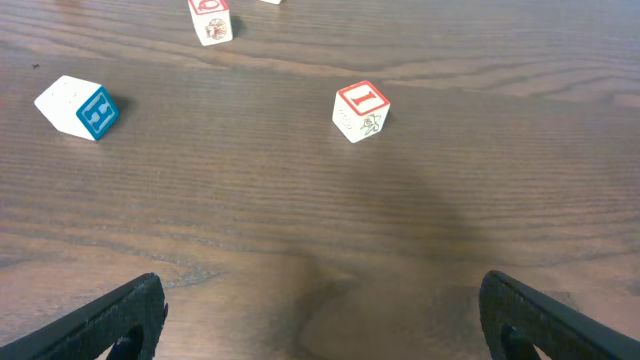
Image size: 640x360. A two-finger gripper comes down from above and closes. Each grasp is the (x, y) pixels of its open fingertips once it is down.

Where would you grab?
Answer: [[52, 147], [119, 93]]

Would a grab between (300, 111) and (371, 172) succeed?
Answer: No

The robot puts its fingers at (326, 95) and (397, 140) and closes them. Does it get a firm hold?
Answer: Yes

